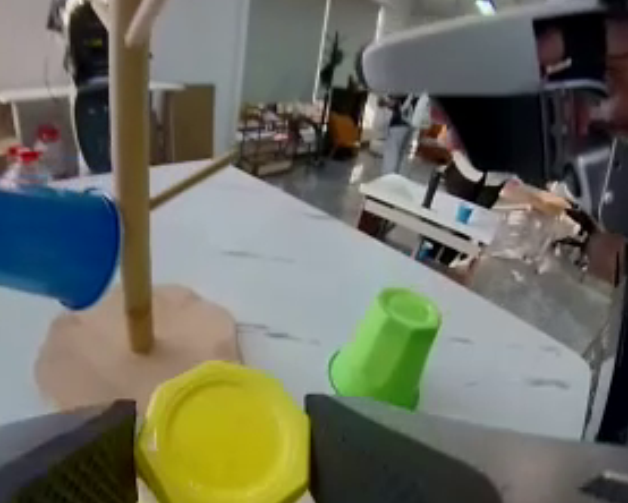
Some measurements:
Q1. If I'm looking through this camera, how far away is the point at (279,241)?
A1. Close to 0.442 m.

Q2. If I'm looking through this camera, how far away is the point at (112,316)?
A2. Close to 0.246 m.

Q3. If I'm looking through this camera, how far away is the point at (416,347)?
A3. Close to 0.226 m.

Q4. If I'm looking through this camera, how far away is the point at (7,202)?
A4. Close to 0.111 m.

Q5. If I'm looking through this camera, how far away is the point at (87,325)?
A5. Close to 0.230 m.

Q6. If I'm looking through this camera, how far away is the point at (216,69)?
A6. Close to 2.991 m.

